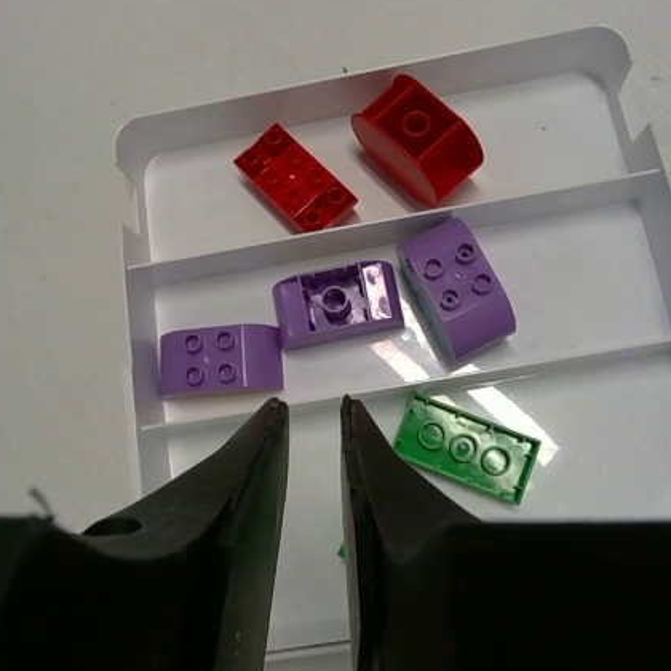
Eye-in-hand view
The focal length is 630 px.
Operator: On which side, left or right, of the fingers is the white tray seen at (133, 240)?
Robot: left
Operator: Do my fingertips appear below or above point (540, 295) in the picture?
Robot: below
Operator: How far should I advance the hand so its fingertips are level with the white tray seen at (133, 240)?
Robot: 6.5 inches
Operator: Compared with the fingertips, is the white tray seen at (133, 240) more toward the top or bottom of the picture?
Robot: top
